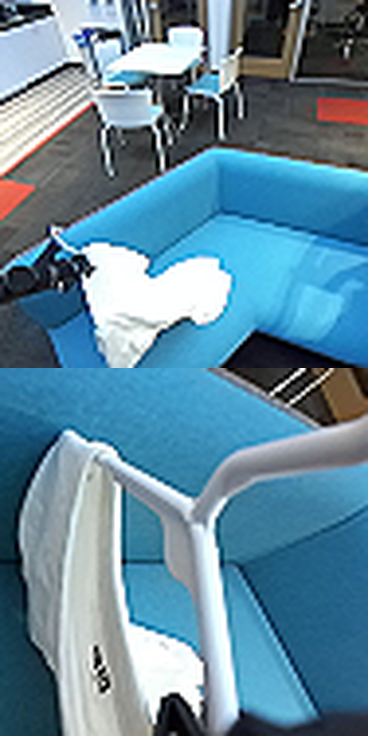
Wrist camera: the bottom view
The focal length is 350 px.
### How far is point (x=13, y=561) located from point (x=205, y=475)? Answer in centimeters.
roughly 27.8 cm

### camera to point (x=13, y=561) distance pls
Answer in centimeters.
Maybe 45.2 cm.

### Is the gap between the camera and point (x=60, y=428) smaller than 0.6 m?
yes

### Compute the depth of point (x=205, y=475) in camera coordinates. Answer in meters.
0.427 m or so.

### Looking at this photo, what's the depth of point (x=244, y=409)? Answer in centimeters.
Roughly 35.9 cm from the viewpoint.

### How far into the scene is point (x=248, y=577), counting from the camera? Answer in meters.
Close to 0.886 m.

